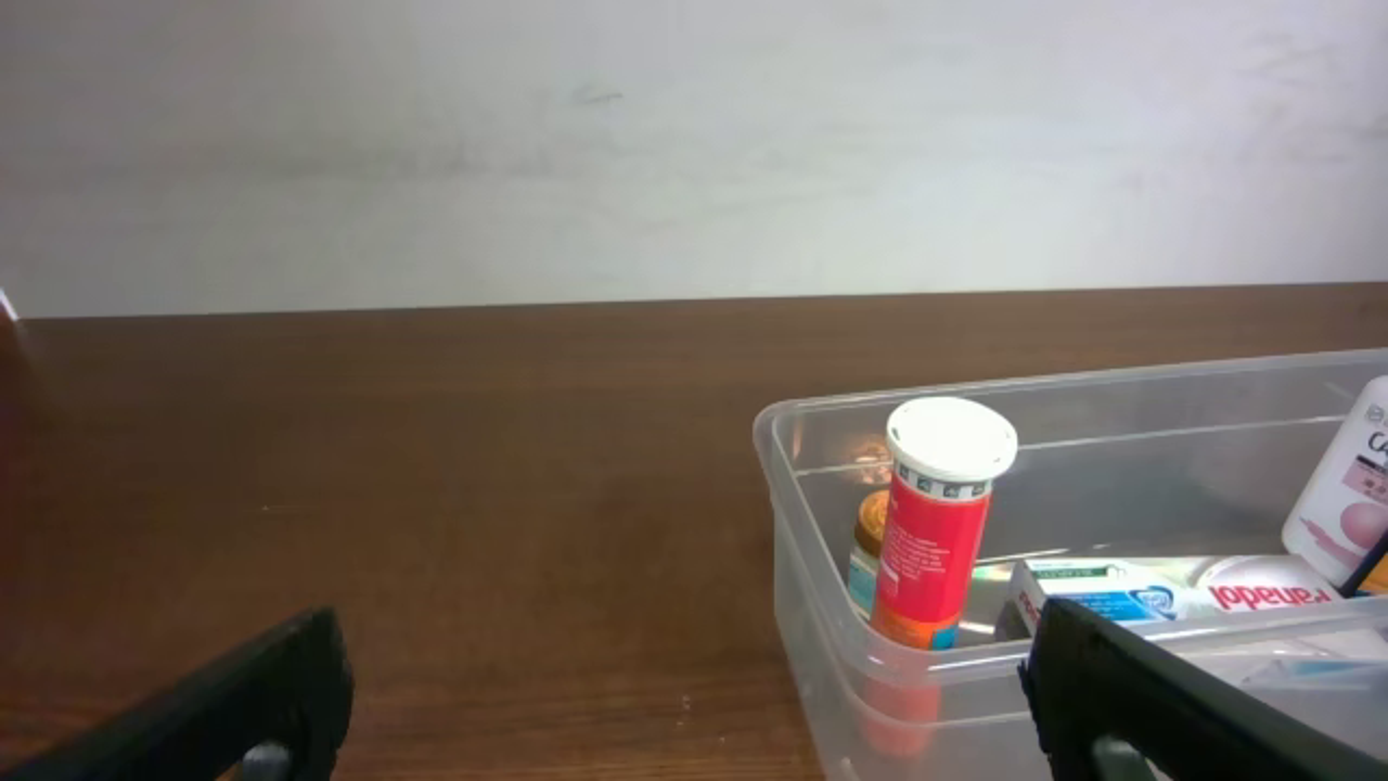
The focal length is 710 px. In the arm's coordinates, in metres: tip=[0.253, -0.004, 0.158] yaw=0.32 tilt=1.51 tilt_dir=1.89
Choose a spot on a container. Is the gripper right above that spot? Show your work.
Container: pixel (1167, 456)
Where the gripper would land: below the picture
Error right in the picture ≈ 0.219 m
Error up in the picture ≈ 0.201 m
Picture right, in the arm's axes = (cos(yaw), sin(yaw)) = (cos(0.32), sin(0.32)) = (0.949, 0.315)
Picture up, in the arm's axes = (-sin(yaw), cos(yaw)) = (-0.315, 0.949)
Move = error right · picture right + error up · picture up = 0.219 · (0.949, 0.315) + 0.201 · (-0.315, 0.949) = (0.145, 0.260) m
New position = tip + move = (0.253, -0.004) + (0.145, 0.260) = (0.398, 0.256) m
Distance to move = √(0.145² + 0.260²) = 0.298 m
Lined up (within 0.02 m)? 0.298 ≥ 0.02, so no
